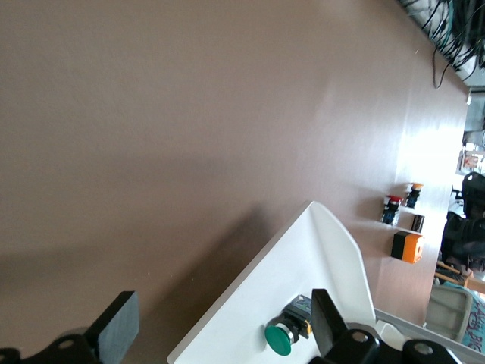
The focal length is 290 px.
Q: Which way is the green cap from the gripper, left or right?
A: right
Q: Along the gripper's forward direction, how far do the fingertips have left to the green cap in cm?
A: 17.5
Q: In the camera's picture, would you move the gripper up or down to point at the green cap?
A: down
